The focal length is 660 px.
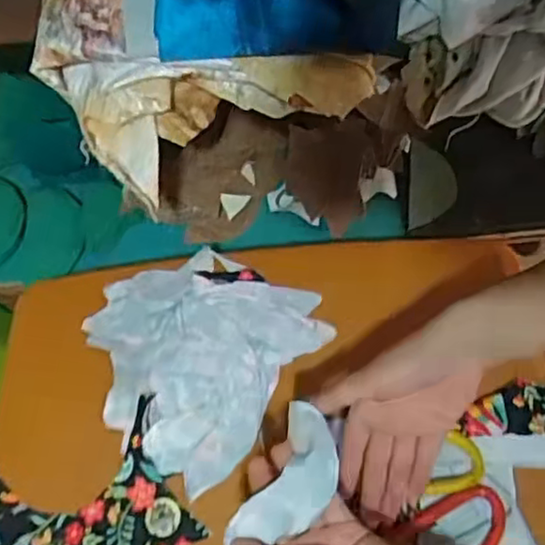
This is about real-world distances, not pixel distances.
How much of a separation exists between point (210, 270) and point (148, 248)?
0.15 metres

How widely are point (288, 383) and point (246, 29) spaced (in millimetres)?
290

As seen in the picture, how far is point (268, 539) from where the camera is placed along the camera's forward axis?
1.352ft

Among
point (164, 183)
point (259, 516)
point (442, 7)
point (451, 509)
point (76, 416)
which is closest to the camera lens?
point (259, 516)

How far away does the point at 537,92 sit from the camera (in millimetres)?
524

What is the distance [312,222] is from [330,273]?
0.427 ft

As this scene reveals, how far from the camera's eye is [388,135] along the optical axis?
2.383 feet

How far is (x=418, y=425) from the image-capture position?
46.8 cm

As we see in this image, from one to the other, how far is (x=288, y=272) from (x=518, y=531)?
28.0 cm

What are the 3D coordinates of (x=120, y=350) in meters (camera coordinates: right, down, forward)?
(-0.131, 0.067, 0.590)

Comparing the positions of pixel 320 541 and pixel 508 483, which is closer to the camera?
pixel 320 541

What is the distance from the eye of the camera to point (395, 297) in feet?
1.95

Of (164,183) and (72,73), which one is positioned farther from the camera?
(164,183)

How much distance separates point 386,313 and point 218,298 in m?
0.15

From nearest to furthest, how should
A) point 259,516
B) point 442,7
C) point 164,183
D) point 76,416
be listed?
point 259,516 → point 442,7 → point 76,416 → point 164,183

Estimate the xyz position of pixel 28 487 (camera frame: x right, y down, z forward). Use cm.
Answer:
(-19.7, 17.3, 56.3)

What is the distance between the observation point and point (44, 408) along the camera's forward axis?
590mm

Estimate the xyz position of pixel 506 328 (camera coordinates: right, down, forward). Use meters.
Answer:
(0.152, 0.036, 0.426)

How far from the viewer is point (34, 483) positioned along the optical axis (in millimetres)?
564

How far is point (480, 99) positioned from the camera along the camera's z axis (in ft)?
1.70

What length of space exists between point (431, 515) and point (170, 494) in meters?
0.21

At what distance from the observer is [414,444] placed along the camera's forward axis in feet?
1.56

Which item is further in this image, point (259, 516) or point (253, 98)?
point (253, 98)
